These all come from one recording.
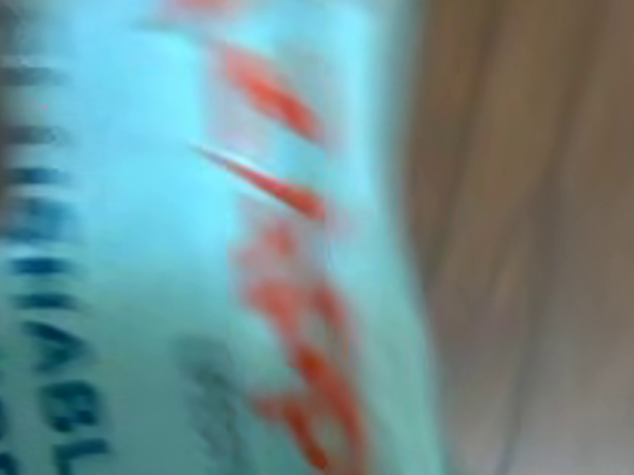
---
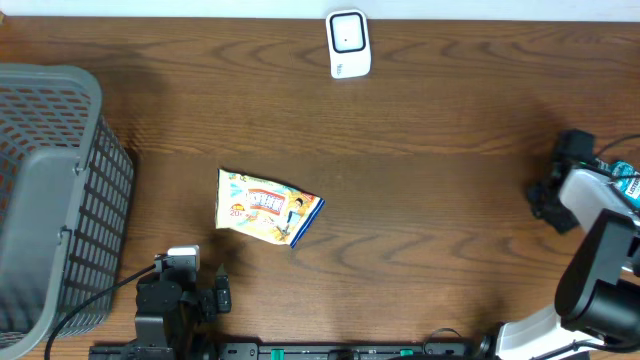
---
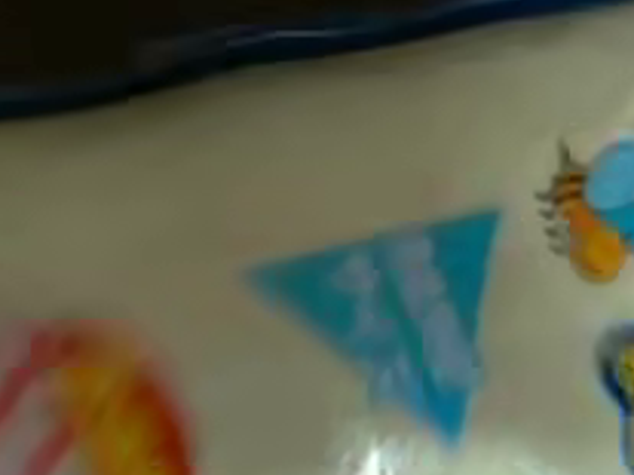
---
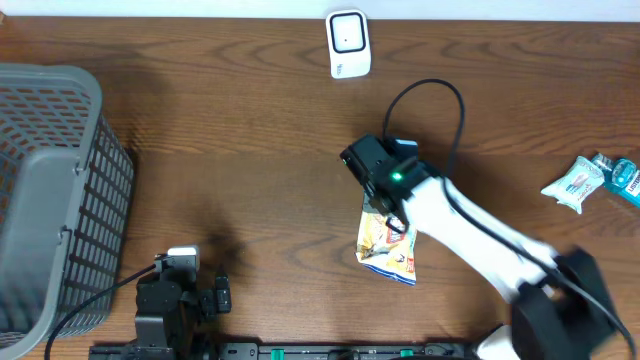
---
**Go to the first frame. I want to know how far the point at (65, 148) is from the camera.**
approximately 0.092 metres

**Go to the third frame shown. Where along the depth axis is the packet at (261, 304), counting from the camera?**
approximately 0.157 metres

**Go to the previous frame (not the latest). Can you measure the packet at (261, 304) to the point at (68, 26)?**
approximately 0.052 metres

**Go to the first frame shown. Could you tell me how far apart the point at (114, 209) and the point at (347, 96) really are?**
approximately 0.028 metres

